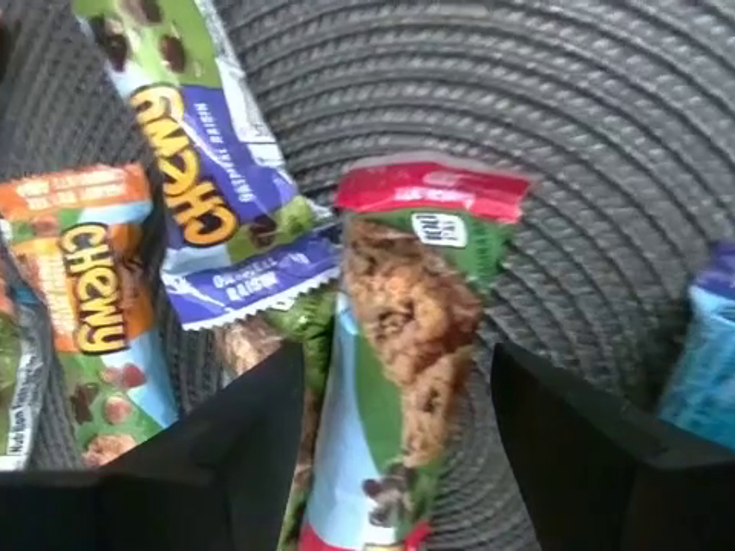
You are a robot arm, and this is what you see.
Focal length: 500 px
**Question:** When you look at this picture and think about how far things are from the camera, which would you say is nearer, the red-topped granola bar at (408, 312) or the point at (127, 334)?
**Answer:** the red-topped granola bar at (408, 312)

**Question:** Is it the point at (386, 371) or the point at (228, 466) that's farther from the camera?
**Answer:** the point at (386, 371)

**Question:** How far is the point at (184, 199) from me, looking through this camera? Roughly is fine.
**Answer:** approximately 10 centimetres

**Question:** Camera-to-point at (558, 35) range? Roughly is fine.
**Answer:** approximately 10 centimetres

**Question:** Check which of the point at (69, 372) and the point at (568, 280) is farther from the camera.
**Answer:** the point at (69, 372)

